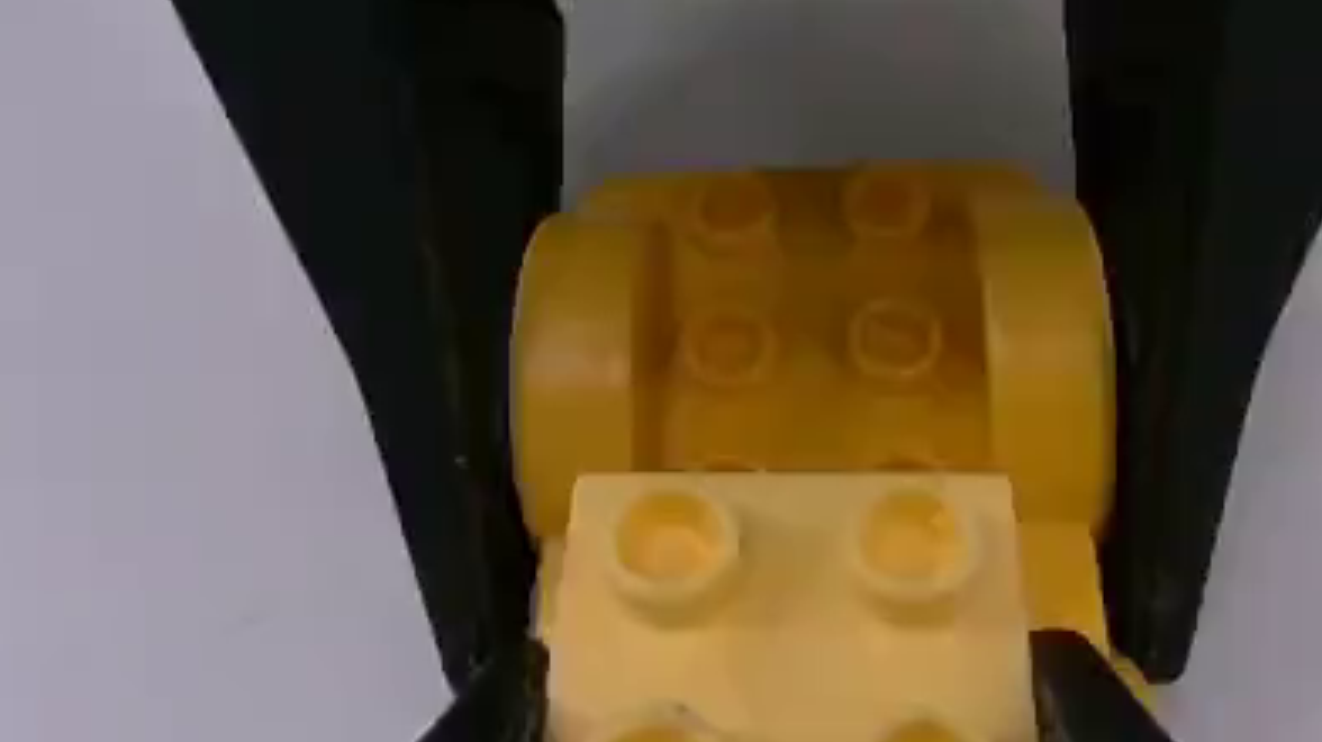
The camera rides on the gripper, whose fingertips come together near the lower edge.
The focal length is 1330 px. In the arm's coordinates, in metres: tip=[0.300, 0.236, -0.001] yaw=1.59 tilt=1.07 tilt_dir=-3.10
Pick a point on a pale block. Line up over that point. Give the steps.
Pale block: pixel (787, 699)
Spot straight below the gripper: (806, 713)
Gap right in the picture ≈ -0.001 m
Gap up in the picture ≈ -0.003 m
Picture right, in the arm's axes = (cos(yaw), sin(yaw)) = (cos(1.59), sin(1.59)) = (-0.019, 1.000)
Picture up, in the arm's axes = (-sin(yaw), cos(yaw)) = (-1.000, -0.019)
Move = gap right * picture right + gap up * picture up = -0.001 * (-0.019, 1.000) + (-0.003) * (-1.000, -0.019) = (0.003, -0.001) m
Goal = tip + move = (0.300, 0.236) + (0.003, -0.001) = (0.303, 0.235) m
Length of the move = sqrt(0.003^2 + (-0.001)^2) = 0.003 m
Lined up already (within 0.02 m)? 0.003 < 0.02, so yes
